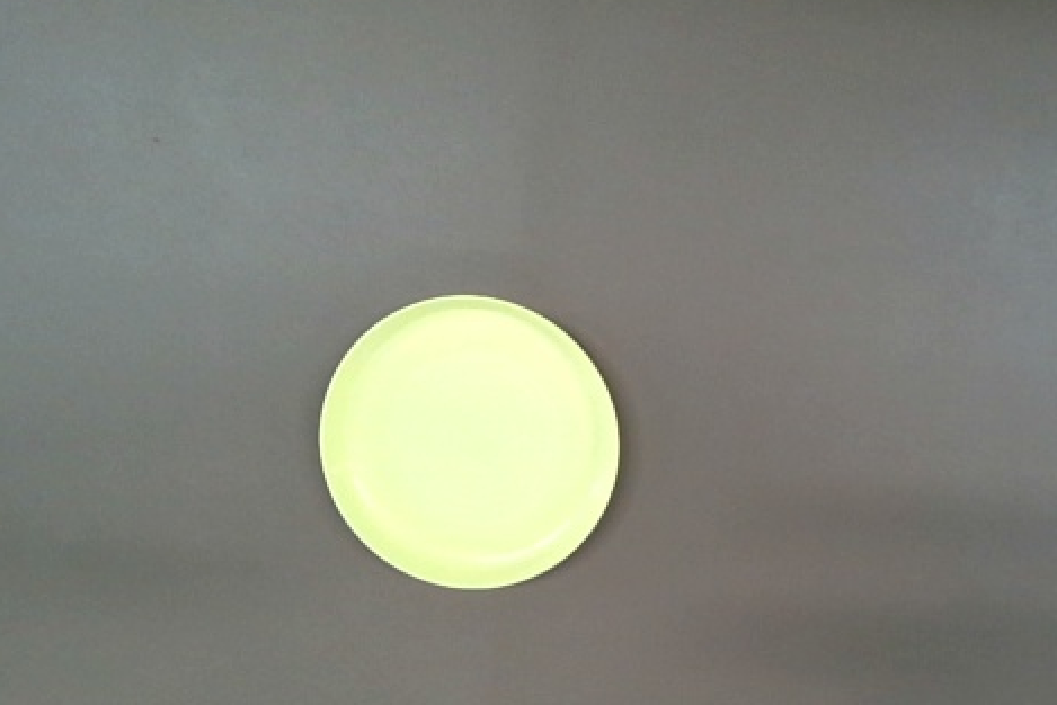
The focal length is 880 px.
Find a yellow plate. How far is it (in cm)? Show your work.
Location: (469, 420)
Edge pixels: (321, 441), (618, 441)
Size in pixels = 618 − 321 = 297 px
Real size ≈ 18.5 cm
Distance from the camera = focal length × real size ÷ size in pixels = 880 × 18.5 ÷ 297 = 54.8 cm
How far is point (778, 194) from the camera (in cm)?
53.5
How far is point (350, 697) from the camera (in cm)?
58.9
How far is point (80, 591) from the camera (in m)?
0.568
